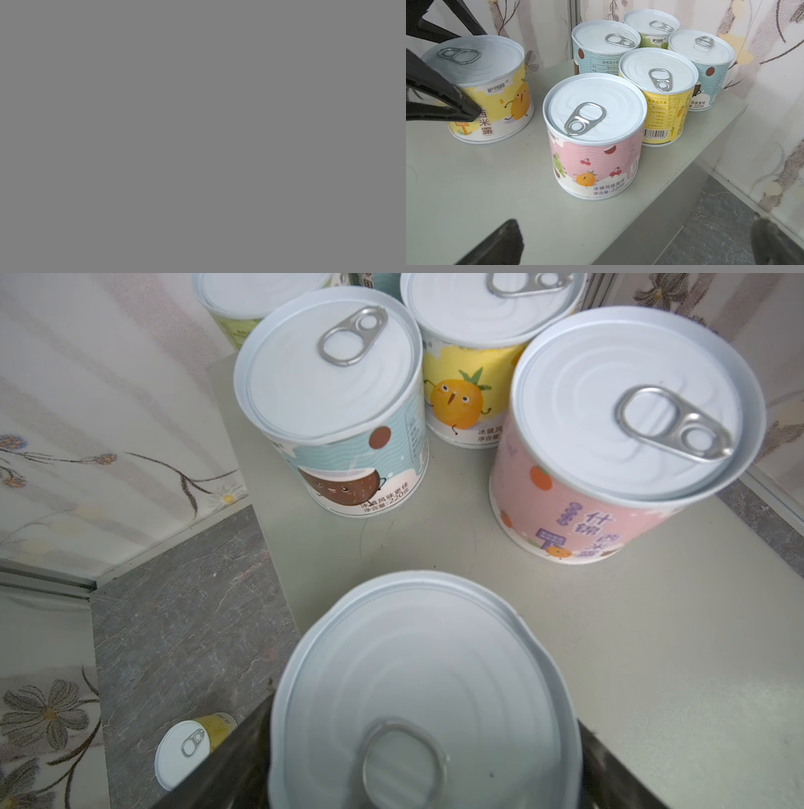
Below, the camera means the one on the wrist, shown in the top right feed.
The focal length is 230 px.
Compared with the jaws, the yellow can at pixel (507, 102) is off to the left.
Looking through the camera, the yellow can at pixel (507, 102) is about 0.201 meters away.
